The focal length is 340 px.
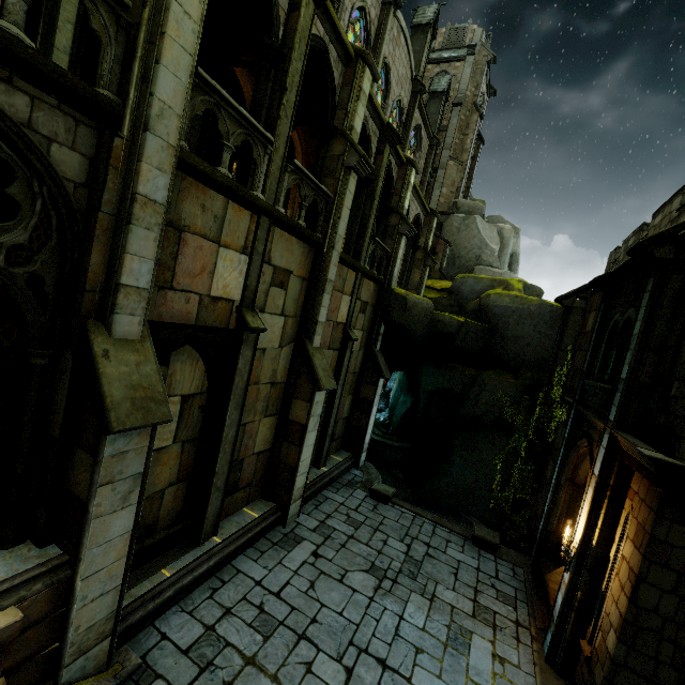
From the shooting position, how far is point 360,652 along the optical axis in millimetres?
7078

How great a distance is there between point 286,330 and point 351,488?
7704 mm

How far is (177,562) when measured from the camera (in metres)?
7.60

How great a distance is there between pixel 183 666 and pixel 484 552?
31.2ft

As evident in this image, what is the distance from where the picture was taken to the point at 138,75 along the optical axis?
4738mm

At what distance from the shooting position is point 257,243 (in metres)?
8.02

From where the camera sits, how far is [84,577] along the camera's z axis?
497cm

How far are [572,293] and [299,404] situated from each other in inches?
494

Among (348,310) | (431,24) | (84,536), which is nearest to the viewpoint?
(84,536)

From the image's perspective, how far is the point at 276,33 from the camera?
748 cm

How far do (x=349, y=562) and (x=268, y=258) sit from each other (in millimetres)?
8608

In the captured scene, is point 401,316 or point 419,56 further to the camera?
point 419,56

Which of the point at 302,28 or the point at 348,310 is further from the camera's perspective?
the point at 348,310

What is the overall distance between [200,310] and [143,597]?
5.64 metres

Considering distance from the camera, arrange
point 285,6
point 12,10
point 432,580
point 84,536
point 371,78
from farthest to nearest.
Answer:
point 371,78 > point 432,580 > point 285,6 > point 84,536 > point 12,10

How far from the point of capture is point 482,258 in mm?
26922

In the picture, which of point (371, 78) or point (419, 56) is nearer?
point (371, 78)

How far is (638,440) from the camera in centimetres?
666

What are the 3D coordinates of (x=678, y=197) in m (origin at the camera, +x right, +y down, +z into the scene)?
(11.34, -4.90, 11.57)

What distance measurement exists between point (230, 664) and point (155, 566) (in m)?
2.44

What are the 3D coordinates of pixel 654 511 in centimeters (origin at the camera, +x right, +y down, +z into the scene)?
(538, 291, 591)

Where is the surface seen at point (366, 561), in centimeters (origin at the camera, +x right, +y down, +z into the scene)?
(69, 630, 986)

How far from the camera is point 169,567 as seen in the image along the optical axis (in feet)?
24.3
